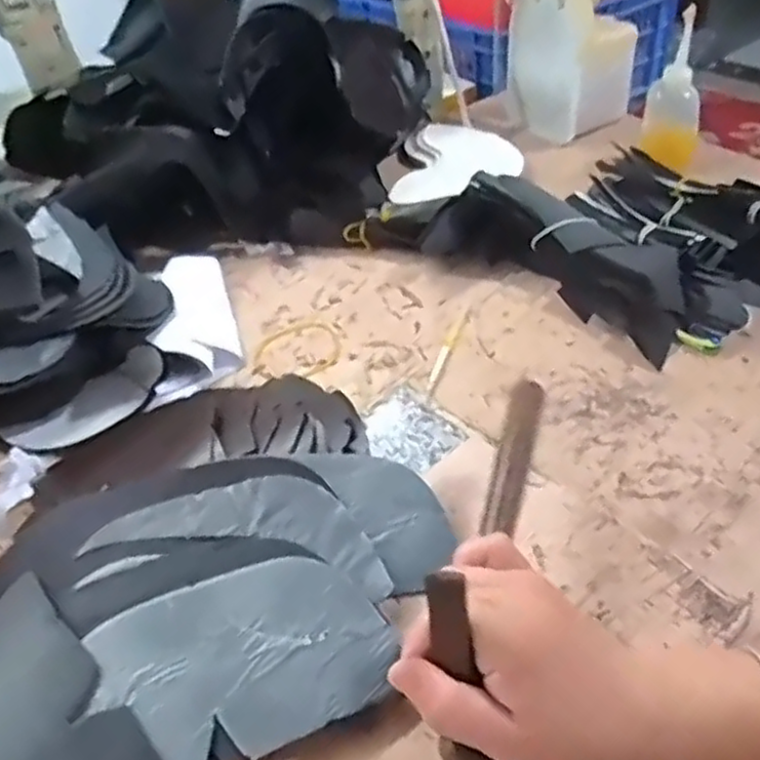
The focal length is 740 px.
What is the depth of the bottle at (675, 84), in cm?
83.7
